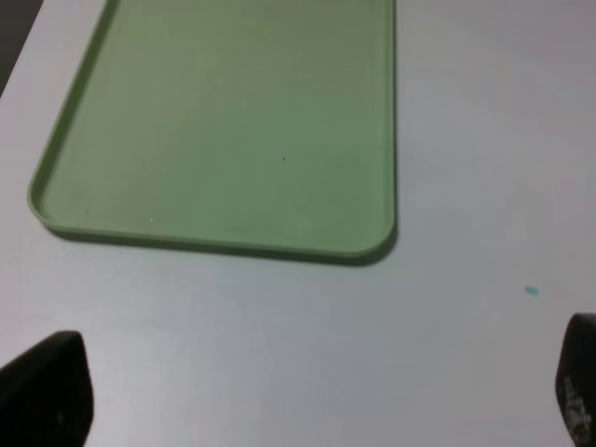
Would the spot at pixel column 260, row 373 be farther from the viewpoint than the tray at pixel column 233, row 121? Yes or no? -> No
distance camera the spot at pixel column 300, row 400
Measure in cm. -> About 33.5cm
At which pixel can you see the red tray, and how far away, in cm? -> I'd need a view that shows the red tray, and this one doesn't.
